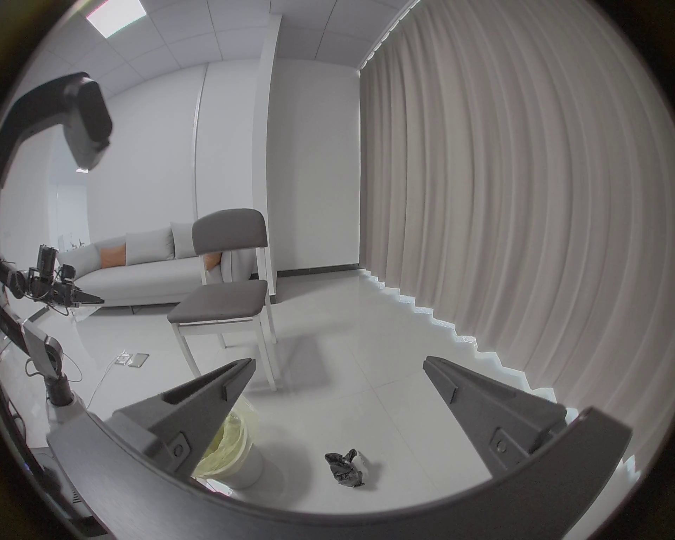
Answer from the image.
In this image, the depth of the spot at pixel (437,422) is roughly 1.8 feet.
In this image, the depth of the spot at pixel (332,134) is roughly 6.4 feet.
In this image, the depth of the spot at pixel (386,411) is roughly 2.0 feet.
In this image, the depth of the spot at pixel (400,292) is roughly 5.4 feet.
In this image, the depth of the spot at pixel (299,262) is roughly 7.5 feet.
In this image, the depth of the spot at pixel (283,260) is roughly 7.3 feet.
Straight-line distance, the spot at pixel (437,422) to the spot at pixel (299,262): 6.8 feet.
